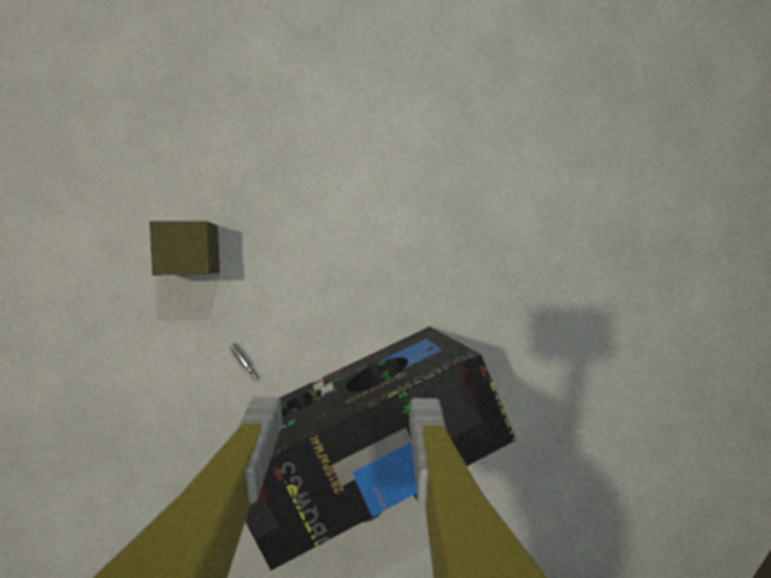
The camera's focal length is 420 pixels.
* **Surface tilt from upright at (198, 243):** 90°
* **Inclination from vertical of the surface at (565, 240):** 90°
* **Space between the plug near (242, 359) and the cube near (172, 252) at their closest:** 58 millimeters
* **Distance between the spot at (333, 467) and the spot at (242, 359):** 133 millimeters
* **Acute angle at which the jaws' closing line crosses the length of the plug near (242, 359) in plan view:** 56°
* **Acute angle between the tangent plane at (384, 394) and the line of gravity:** 1°
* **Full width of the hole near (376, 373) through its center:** 50 millimeters
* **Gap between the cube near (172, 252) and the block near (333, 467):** 114 millimeters
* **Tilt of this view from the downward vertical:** 11°
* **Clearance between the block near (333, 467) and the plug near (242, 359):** 22 millimeters
